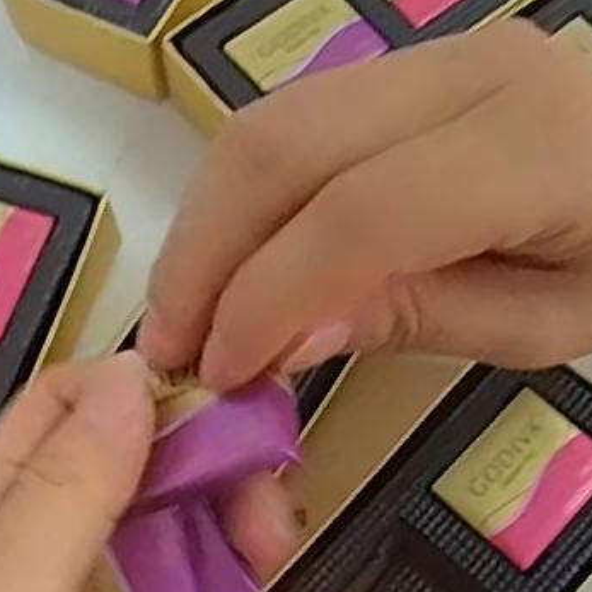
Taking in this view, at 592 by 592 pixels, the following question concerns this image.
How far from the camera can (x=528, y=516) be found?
0.246 meters

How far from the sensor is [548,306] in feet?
0.571

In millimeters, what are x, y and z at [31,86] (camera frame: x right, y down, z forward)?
(-89, -69, 330)

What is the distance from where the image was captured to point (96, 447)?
163 mm

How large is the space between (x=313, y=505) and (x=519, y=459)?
0.200 ft

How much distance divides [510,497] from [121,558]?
0.114m

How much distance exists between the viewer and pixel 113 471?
0.533ft

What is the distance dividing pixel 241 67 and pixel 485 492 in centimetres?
14.3

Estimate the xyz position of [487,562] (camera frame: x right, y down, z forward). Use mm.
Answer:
(48, 67, 240)

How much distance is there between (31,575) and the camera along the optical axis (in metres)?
0.151

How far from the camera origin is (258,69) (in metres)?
0.299

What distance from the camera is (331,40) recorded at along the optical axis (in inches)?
11.97

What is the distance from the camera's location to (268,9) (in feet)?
1.008

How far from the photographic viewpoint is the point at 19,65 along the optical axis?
1.095 ft

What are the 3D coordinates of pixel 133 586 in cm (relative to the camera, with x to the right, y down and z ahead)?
(-3.0, 5.4, 17.5)

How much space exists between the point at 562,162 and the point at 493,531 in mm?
125
